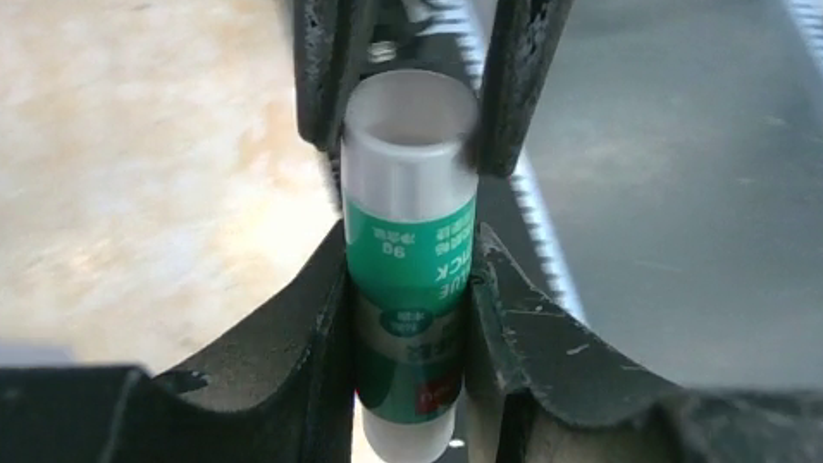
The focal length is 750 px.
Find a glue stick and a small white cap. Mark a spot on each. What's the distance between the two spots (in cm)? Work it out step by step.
Glue stick: pixel (408, 181), depth ≈ 9.6 cm
Small white cap: pixel (408, 446), depth ≈ 13.2 cm
Difference in the image plane ≈ 4.9 cm
Depth difference = 13.2 - 9.6 = 3.6 cm
Straight-line distance = sqrt(difference in the image plane^2 + depth difference^2) = sqrt(4.9^2 + 3.6^2) = 6.1 cm
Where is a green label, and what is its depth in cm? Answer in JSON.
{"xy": [408, 259], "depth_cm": 10.5}
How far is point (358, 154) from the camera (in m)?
0.097
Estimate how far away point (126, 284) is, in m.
0.367
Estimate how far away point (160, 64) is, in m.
0.424
